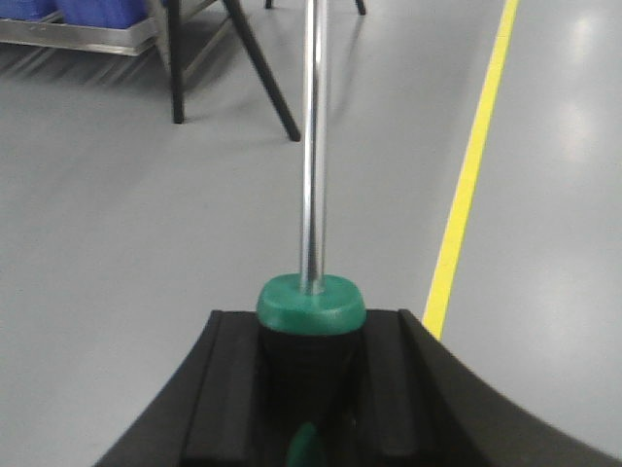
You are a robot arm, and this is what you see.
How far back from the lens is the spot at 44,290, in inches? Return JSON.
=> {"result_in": 61.1}
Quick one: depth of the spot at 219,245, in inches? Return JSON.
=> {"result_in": 63.0}
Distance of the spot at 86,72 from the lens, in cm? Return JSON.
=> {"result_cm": 244.5}
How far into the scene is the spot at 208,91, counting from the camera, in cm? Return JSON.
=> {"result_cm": 221.5}
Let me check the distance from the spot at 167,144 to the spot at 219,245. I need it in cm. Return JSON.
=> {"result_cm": 62.7}
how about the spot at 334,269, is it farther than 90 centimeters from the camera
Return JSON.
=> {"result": true}
